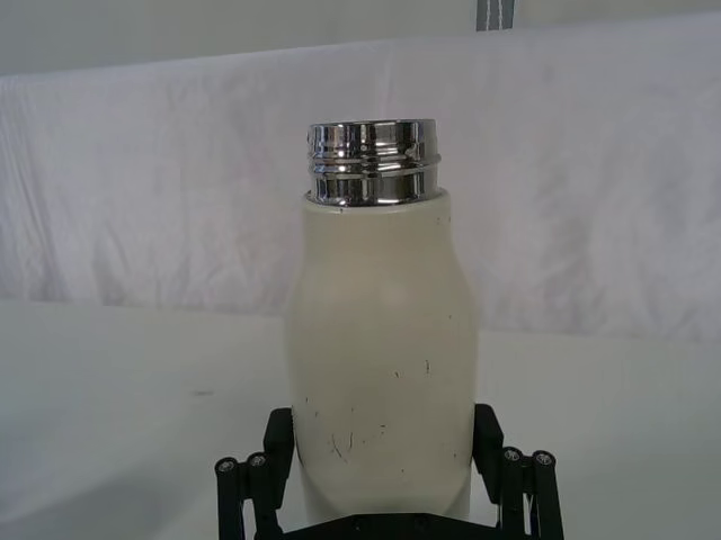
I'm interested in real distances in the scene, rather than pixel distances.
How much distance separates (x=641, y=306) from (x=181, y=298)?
597 millimetres

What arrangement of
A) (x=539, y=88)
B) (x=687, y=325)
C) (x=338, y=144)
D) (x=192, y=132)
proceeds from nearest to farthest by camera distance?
(x=338, y=144) < (x=539, y=88) < (x=687, y=325) < (x=192, y=132)

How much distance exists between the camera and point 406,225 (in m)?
0.144

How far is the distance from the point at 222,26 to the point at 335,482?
0.808 meters

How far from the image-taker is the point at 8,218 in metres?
0.678

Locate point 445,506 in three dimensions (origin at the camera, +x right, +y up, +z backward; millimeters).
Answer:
(29, -81, -156)

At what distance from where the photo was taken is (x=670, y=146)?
43.9cm

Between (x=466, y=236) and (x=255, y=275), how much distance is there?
28.4 cm

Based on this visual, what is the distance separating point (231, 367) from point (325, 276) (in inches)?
12.95

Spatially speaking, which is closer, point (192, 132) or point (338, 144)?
point (338, 144)

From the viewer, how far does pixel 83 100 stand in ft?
1.910

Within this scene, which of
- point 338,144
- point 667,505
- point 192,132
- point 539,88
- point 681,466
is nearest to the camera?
point 338,144

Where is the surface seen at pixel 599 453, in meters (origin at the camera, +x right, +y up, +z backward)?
(0.162, -0.122, -0.302)

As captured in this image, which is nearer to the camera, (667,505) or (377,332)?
(377,332)

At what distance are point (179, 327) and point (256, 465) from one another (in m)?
0.426

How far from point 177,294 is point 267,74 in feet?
1.092

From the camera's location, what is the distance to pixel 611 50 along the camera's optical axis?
42.7 cm

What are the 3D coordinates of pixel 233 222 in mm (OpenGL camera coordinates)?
(-172, 73, -584)

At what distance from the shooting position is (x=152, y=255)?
0.635 metres

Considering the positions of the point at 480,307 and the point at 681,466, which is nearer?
the point at 681,466

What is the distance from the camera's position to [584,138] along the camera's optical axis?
455 millimetres

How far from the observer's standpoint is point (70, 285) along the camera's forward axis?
691mm

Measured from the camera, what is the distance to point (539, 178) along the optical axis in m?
0.478
